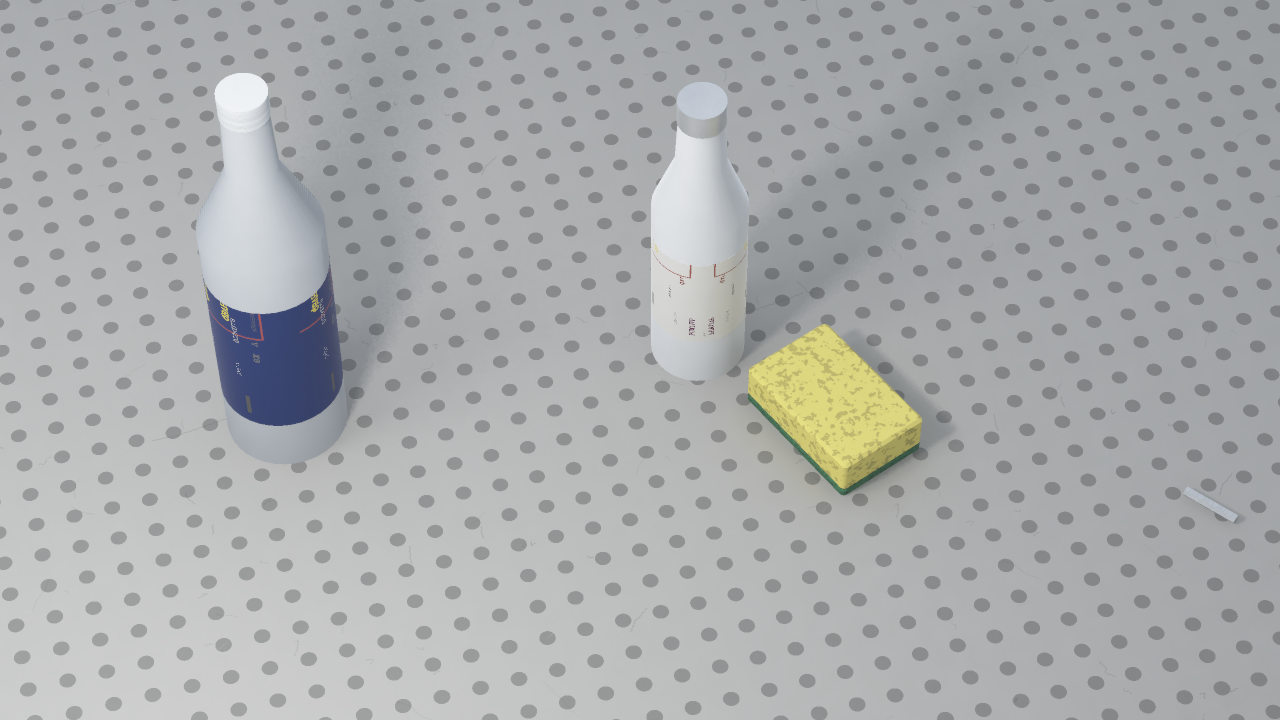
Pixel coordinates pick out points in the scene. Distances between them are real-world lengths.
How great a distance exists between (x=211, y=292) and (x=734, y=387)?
0.351 m

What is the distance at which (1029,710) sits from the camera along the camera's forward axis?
1957mm

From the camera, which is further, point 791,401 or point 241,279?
point 791,401

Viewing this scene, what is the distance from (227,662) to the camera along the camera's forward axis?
6.493 ft

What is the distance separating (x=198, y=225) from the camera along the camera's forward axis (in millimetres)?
1940

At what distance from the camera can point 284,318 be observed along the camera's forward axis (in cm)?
195.9

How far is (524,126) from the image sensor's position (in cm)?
224.5

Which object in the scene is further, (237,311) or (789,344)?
(789,344)

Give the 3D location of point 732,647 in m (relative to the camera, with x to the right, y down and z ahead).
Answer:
(0.056, 0.173, 1.985)

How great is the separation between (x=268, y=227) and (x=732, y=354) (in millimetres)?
343

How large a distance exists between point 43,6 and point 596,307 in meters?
0.475

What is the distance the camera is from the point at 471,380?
2.110 metres

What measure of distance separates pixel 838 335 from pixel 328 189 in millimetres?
367

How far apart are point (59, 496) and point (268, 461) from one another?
0.429 feet

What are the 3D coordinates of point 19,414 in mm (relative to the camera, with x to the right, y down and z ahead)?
(-393, 35, 2094)

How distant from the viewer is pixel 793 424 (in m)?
2.060

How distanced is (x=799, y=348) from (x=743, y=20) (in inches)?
12.56

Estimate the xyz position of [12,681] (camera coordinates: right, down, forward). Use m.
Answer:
(-0.374, 0.192, 1.971)

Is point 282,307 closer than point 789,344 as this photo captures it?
Yes

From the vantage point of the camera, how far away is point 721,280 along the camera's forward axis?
6.677 ft

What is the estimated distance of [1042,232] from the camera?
218.6cm
